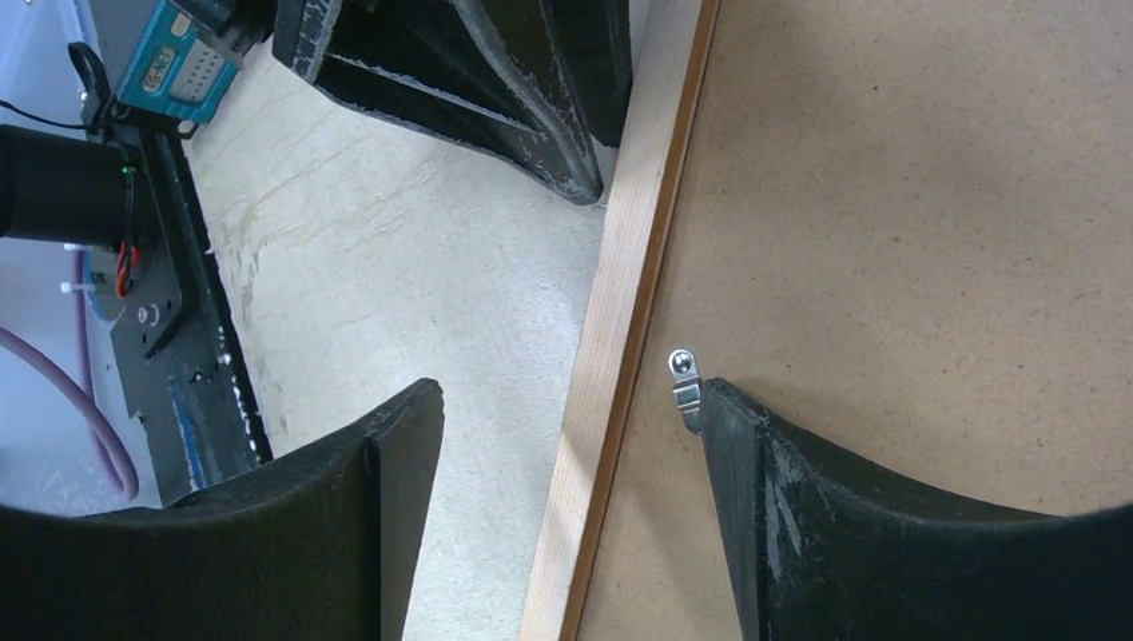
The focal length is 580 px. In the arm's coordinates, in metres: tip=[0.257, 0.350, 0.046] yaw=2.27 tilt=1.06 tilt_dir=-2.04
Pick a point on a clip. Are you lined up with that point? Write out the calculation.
Clip: pixel (686, 387)
Spot straight below the gripper: (610, 385)
Gap right in the image ≈ 0.021 m
Gap up in the image ≈ 0.000 m
Image right, in the arm's axes = (cos(yaw), sin(yaw)) = (cos(2.27), sin(2.27)) = (-0.644, 0.765)
Image up, in the arm's axes = (-sin(yaw), cos(yaw)) = (-0.765, -0.644)
Move = gap right · image right + gap up · image up = 0.021 · (-0.644, 0.765) + 0.000 · (-0.765, -0.644) = (-0.014, 0.016) m
Target = tip + move = (0.257, 0.350) + (-0.014, 0.016) = (0.243, 0.366) m
Length of the move = √((-0.014)² + 0.016²) = 0.021 m
Lined up (within 0.02 m)? 0.021 ≥ 0.02, so no
